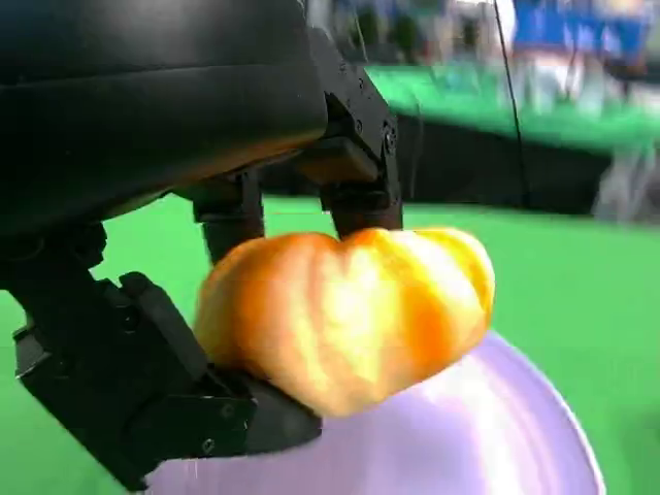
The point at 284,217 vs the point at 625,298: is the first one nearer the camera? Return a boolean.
False

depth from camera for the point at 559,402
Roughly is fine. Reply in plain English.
It's 22 centimeters away.

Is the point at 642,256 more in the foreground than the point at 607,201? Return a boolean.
True

